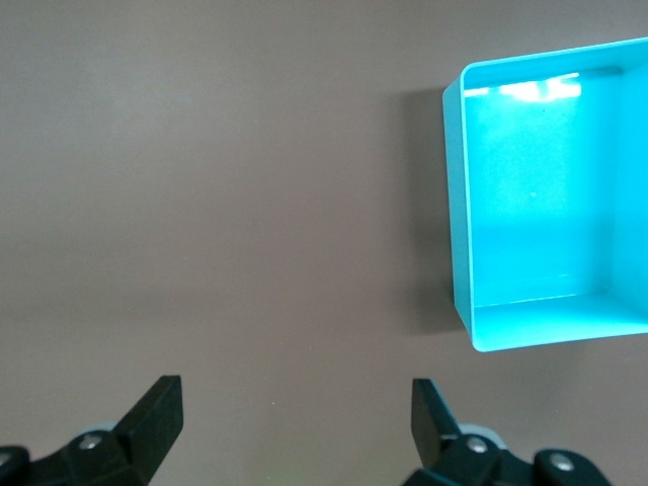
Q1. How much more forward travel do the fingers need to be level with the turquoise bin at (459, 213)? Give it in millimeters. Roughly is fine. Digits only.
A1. 314

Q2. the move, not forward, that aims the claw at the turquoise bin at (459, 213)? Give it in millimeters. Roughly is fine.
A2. right: 173, up: 62

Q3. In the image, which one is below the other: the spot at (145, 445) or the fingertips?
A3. the spot at (145, 445)

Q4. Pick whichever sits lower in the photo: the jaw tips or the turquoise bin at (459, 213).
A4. the jaw tips

